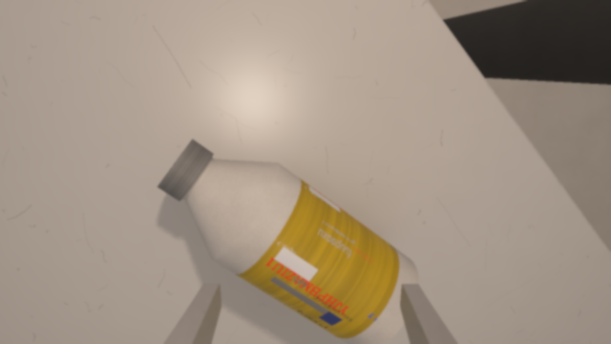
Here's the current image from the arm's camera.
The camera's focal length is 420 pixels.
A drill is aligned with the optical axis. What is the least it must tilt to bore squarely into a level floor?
approx. 17°
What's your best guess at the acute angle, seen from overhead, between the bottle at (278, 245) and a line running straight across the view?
approx. 38°
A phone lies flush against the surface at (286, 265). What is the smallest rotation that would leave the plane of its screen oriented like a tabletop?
approx. 5°
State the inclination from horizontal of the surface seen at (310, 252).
approx. 17°
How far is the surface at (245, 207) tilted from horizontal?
approx. 36°
